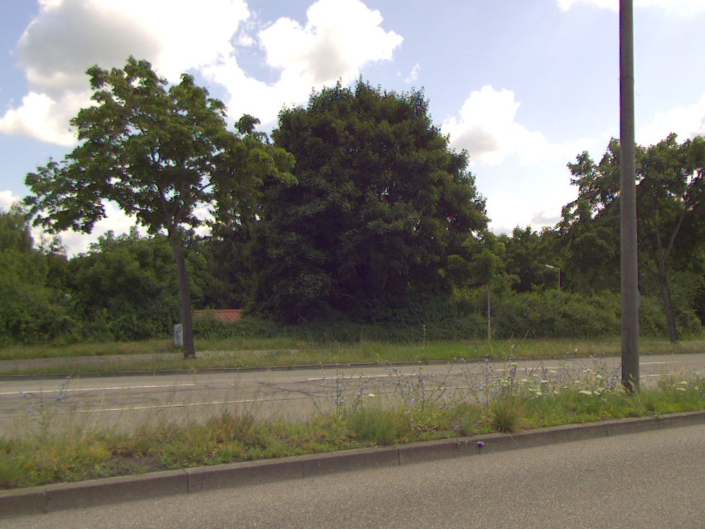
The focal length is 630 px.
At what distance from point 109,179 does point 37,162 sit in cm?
252

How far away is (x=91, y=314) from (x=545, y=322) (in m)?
23.6

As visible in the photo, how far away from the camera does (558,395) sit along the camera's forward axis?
26.2 feet

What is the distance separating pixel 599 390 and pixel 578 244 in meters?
23.2

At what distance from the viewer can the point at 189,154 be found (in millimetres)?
19322

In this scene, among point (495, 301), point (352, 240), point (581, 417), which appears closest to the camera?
point (581, 417)

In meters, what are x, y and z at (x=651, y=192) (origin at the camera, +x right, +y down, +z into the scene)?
(15.23, -3.48, 32.82)

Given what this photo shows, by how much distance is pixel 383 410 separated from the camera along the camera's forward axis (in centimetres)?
661

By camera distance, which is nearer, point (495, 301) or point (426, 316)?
point (426, 316)

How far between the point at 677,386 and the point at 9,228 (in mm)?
48016

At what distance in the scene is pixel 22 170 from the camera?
19.3 meters

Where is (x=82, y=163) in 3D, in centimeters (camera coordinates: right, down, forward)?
(-780, -279, 1834)

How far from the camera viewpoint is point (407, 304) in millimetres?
30626

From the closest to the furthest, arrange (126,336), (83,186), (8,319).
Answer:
(83,186), (8,319), (126,336)

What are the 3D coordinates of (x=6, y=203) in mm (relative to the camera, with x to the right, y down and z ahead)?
(-26543, -4467, 48251)

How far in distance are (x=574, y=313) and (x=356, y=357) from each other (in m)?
20.8

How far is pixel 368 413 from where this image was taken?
6.22 metres

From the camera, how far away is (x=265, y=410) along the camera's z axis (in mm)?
5934

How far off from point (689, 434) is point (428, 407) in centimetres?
319

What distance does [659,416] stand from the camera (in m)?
8.01

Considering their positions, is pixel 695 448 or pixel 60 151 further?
pixel 60 151

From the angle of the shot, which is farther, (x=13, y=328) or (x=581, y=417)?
(x=13, y=328)

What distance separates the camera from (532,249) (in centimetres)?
5327
